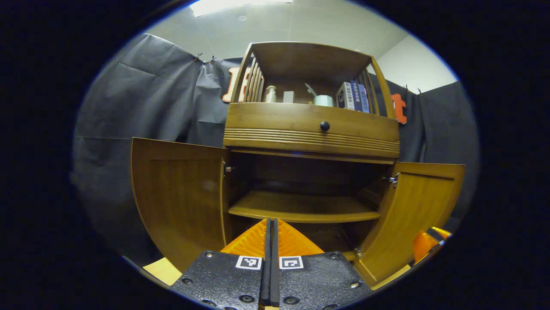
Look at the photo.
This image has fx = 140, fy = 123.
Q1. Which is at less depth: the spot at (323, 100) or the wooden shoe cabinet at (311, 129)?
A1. The wooden shoe cabinet is nearer the lens.

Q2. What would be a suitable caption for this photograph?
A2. Gripper facing an open wooden cabinet

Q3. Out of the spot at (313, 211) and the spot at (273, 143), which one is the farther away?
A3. The spot at (313, 211).

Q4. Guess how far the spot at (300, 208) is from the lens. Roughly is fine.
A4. About 44 cm from the camera.

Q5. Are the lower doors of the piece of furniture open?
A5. Yes, both of the lower doors are open.

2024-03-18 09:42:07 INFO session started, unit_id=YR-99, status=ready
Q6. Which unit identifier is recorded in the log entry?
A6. The recorded unit identifier is YR-99.

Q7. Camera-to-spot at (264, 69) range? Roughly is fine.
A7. It's about 64 cm away.

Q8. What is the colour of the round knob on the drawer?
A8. Black

